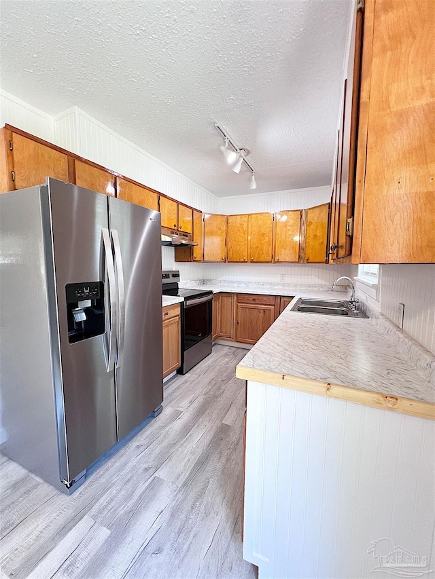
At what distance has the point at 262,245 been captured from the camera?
3.83 metres

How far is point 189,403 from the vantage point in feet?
7.21

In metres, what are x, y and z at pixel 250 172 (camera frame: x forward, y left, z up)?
(3.15, -0.46, 1.64)

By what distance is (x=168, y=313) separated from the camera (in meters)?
2.41

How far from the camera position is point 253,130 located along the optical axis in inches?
85.9

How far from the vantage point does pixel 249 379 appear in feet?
2.80

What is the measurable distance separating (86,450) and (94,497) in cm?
25

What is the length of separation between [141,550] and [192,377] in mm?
1652

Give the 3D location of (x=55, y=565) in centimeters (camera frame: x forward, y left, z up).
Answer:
(101, 72, -123)

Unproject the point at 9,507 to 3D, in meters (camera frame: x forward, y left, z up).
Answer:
(1.25, 1.15, -1.21)

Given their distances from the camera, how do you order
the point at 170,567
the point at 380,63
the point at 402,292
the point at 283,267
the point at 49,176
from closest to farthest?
the point at 380,63 < the point at 170,567 < the point at 402,292 < the point at 49,176 < the point at 283,267

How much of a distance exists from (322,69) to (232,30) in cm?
67

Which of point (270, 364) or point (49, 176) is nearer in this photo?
point (270, 364)

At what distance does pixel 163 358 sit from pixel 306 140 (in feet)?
8.82

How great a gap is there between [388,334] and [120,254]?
5.65 ft

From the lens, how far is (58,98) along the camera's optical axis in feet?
5.83

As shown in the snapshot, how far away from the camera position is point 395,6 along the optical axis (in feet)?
2.04

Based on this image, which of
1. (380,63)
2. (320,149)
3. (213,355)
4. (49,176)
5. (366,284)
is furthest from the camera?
(213,355)

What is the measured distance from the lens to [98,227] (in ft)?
4.61

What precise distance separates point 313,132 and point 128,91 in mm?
1683

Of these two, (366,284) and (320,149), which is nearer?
(366,284)

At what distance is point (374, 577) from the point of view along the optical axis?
0.77 meters

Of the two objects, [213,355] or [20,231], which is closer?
[20,231]
